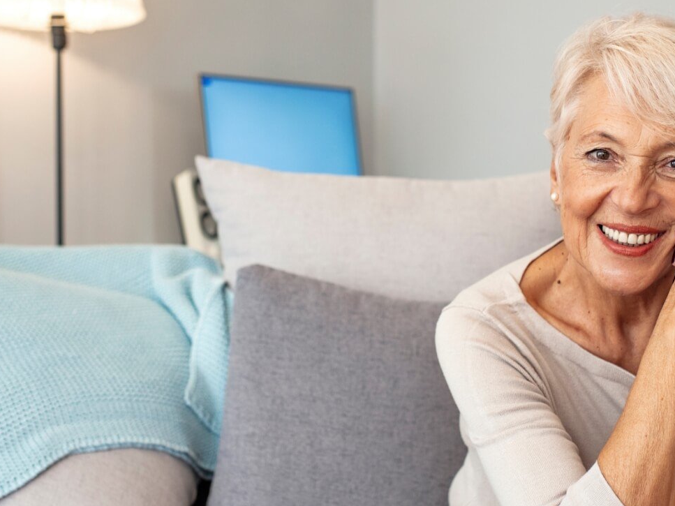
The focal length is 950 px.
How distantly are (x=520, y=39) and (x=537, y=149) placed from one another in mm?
403

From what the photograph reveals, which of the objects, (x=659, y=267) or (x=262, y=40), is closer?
(x=659, y=267)

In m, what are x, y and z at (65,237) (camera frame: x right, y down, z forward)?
(-0.78, -0.04, 2.77)

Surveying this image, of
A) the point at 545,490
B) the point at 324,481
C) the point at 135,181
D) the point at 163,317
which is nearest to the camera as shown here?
the point at 545,490

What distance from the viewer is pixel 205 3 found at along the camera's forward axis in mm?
3102

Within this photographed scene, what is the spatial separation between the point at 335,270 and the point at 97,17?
123cm

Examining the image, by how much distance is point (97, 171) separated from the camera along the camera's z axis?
9.23 feet

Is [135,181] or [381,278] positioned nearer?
[381,278]

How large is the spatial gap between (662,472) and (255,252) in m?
0.82

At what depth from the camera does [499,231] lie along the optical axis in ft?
5.28

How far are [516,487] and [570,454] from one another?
74 millimetres

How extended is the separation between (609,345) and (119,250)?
92cm

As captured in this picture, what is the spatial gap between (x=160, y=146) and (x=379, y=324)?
5.62 ft

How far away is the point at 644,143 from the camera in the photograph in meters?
1.13

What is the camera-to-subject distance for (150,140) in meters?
2.96

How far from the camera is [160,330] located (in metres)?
1.60

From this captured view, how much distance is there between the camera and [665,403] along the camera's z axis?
1.05 m

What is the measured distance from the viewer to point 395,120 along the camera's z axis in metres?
3.79

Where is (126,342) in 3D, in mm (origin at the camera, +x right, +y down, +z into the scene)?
(-337, 143, 1534)

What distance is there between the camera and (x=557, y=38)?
3.27 metres

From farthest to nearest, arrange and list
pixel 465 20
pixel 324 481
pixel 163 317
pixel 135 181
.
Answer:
pixel 465 20 > pixel 135 181 > pixel 163 317 > pixel 324 481

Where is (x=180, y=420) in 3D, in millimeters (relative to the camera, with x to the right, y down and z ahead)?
(-246, 263, 1504)

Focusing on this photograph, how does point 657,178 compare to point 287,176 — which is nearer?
point 657,178
